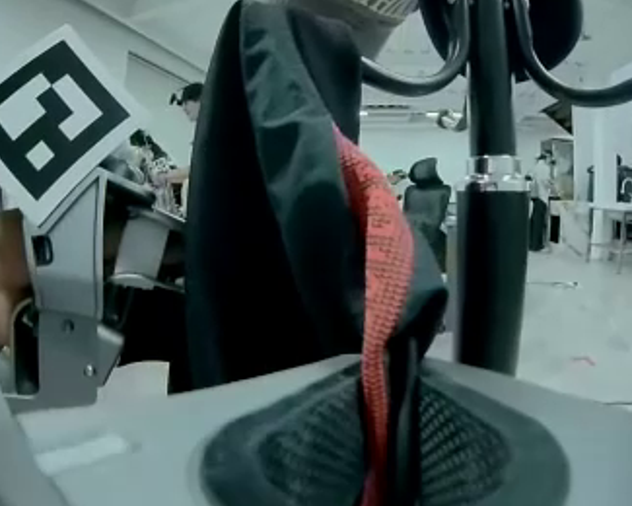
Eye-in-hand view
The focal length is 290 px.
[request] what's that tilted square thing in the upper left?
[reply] it's a black and white printed marker, like the ones used for tracking.
[request] Who's farther from the camera here, the spot at (485, 98) or the spot at (592, 49)?
[reply] The spot at (592, 49)
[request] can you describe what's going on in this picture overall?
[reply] a dark jacket or bag-like piece of fabric with a red textured strip hangs down in the middle, close to the camera. there's a black pole with curved hooks on the right and a black and white square marker on the left. behind it all is a bright white room with a few people and an office chair.
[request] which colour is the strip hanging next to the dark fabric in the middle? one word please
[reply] red
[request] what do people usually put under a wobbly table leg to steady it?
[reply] a folded piece of paper or card
[request] How much distance separates the camera from the spot at (527, 359), in centimetres? Don't use digits.
[reply] One hundred forty centimetres
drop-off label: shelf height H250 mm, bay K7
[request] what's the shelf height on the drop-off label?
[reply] H250 mm
